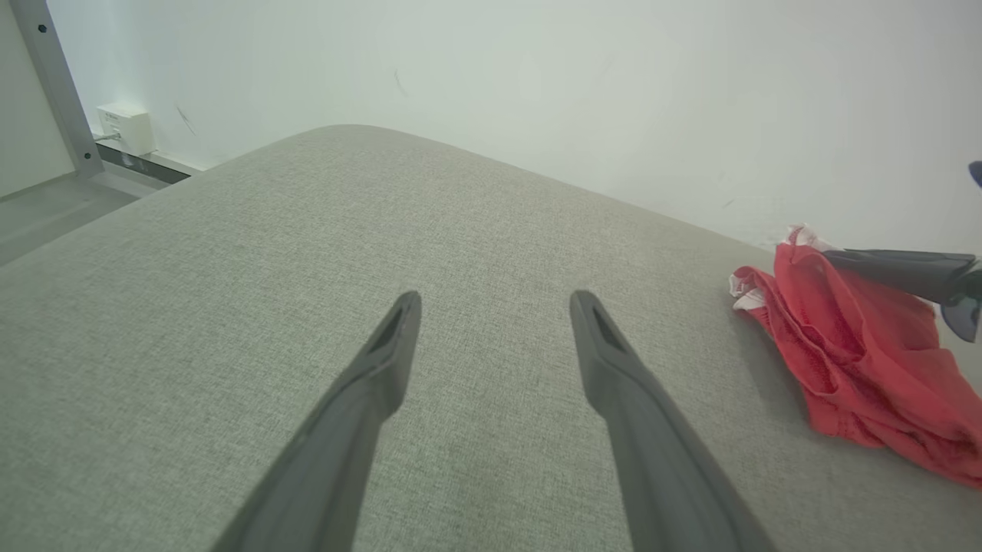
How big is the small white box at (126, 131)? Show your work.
Real size ≈ 10.2 cm
Edges: (121, 104), (131, 154)
Size in pixels = √((131 - 121)² + (154 - 104)²) = 51 px
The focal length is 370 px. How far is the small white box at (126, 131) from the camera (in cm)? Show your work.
Distance from the camera = focal length · real size / size in pixels = 370 · 10.2 / 51 = 74.0 cm
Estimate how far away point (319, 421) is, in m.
0.067
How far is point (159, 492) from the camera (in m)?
0.144
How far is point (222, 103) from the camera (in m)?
0.690
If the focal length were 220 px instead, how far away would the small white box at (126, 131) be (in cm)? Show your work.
Distance from the camera = focal length · real size / size in pixels = 220 · 10.2 / 51 = 44.0 cm
